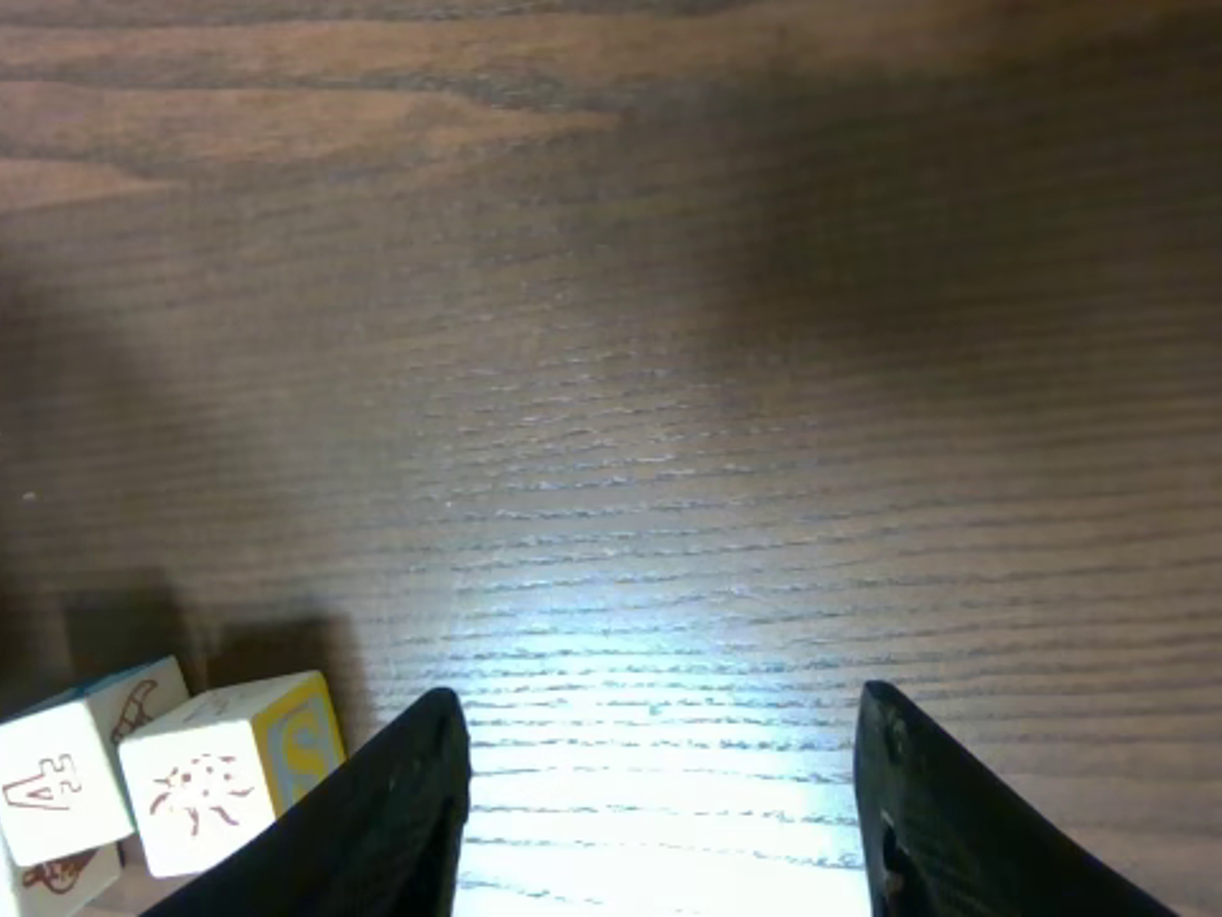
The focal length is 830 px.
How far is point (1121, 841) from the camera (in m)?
0.175
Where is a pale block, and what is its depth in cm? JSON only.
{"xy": [47, 755], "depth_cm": 17.1}
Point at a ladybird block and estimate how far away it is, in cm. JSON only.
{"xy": [238, 752], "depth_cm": 16.5}
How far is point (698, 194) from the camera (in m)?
0.175
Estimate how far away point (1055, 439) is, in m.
0.171
